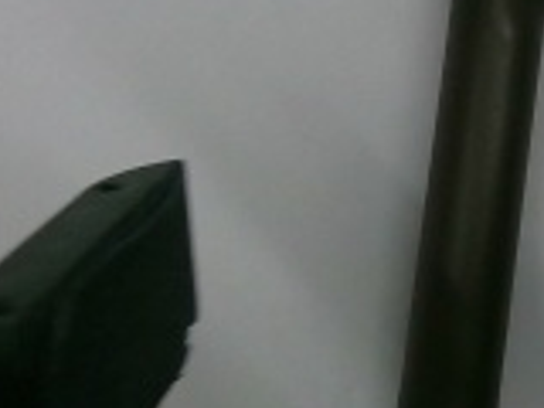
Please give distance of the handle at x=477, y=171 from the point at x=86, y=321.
8.3 cm

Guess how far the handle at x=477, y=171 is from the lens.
13.3 cm

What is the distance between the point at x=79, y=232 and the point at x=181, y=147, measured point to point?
7.6 cm

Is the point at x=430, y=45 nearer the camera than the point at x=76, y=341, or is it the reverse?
the point at x=76, y=341

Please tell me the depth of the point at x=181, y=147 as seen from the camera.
15.4 cm

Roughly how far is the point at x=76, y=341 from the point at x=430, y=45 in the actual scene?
10.1 cm

